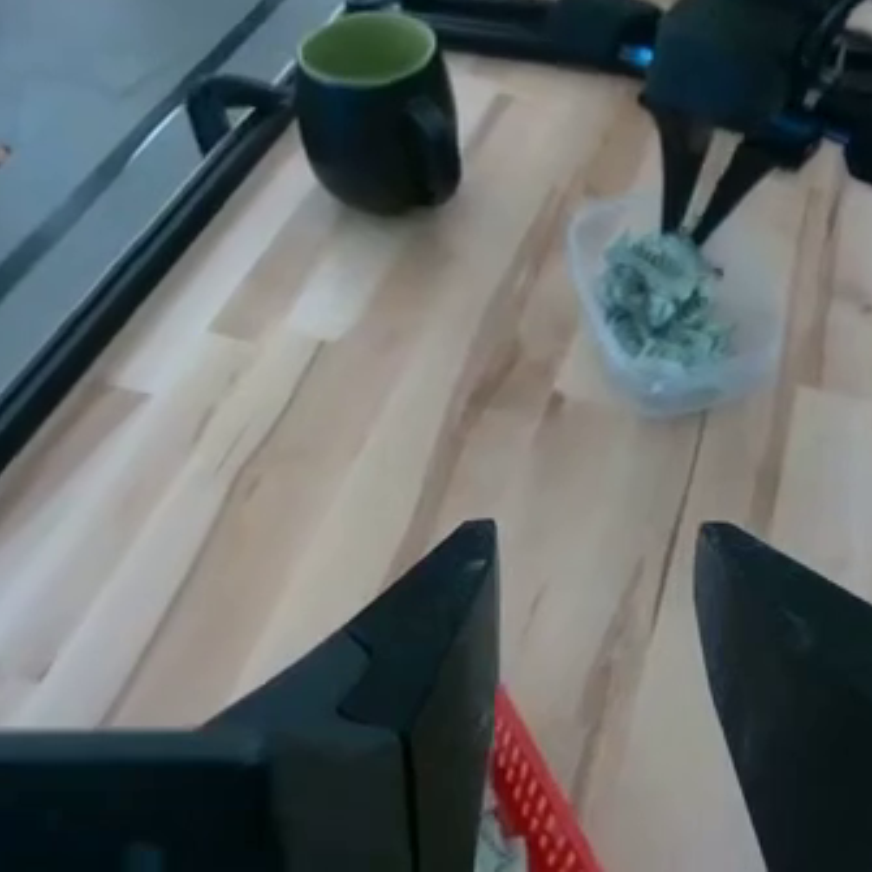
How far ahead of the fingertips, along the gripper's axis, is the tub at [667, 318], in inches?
Around 15.1 inches forward.
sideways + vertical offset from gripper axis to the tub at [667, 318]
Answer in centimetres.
The alignment correction needed for the tub at [667, 318] in gripper coordinates is 7.3 centimetres to the right and 6.2 centimetres down.
